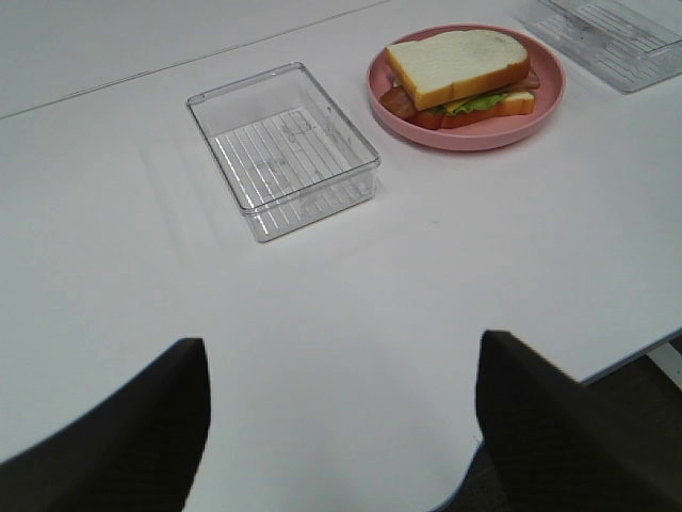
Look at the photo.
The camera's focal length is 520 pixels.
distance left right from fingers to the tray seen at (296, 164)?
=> Left: 38 mm.
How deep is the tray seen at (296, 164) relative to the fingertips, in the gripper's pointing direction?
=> 431 mm.
